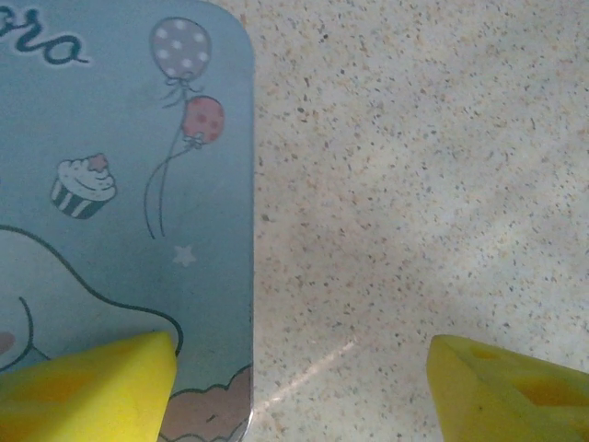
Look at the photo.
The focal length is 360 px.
Along the optical axis, the spot at [378, 307] is offset behind the spot at [22, 290] by 11 cm.
Relative to the camera, the spot at [327, 209] sits at a depth of 19 cm.
Looking through the camera, the spot at [265, 62] is about 18 cm away.
The distance separating the spot at [22, 290] and the spot at [68, 69] is roughly 5 cm.
Between the spot at [294, 411] and the spot at [68, 69], the one closer to the camera is the spot at [68, 69].
Straight-line distance, the spot at [327, 209] to the spot at [378, 307]: 6 cm.
Relative to the camera, the spot at [114, 405] sits at a depth of 7 cm.
